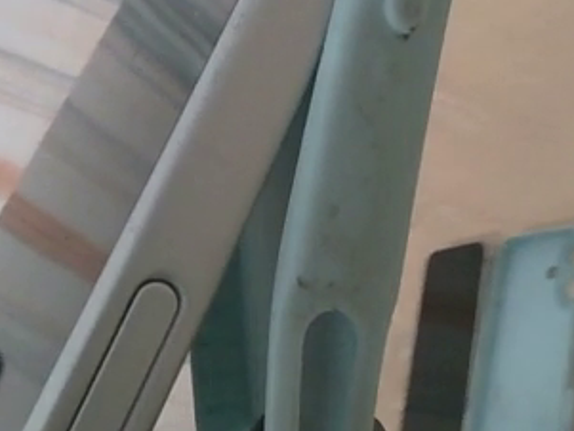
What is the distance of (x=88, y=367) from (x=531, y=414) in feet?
1.171

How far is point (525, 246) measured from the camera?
0.440m

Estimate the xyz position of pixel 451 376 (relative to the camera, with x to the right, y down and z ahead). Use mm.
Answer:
(101, 99, 460)

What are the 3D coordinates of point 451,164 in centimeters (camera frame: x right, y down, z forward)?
(12.2, -3.8, 55.4)

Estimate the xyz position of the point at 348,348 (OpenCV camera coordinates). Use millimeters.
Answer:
(6, 12, 69)

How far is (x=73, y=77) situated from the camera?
0.751m

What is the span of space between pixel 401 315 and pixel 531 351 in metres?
0.149

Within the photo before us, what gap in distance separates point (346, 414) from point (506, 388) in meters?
0.376

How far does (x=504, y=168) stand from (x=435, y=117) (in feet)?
0.390

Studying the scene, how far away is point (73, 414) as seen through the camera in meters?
0.083

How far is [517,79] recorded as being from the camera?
0.508m

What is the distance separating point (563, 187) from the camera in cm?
43.2

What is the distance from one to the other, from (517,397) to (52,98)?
53.3 cm

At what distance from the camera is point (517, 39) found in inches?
20.59

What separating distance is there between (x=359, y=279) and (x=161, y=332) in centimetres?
2.7

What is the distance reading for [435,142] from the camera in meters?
0.586

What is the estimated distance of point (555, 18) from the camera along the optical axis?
19.31 inches

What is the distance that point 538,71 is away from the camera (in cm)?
48.9
